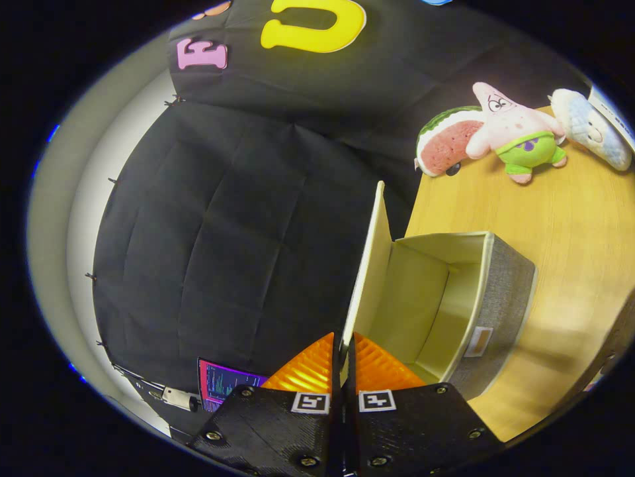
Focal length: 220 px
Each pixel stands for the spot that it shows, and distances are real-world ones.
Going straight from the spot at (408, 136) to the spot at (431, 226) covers 43.5 centimetres.
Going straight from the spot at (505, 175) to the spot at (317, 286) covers 81.8 centimetres.
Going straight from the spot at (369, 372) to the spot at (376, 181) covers 101.0 centimetres.
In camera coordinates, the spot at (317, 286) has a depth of 91.0 centimetres.
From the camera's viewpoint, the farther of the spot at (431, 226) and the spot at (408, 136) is the spot at (408, 136).
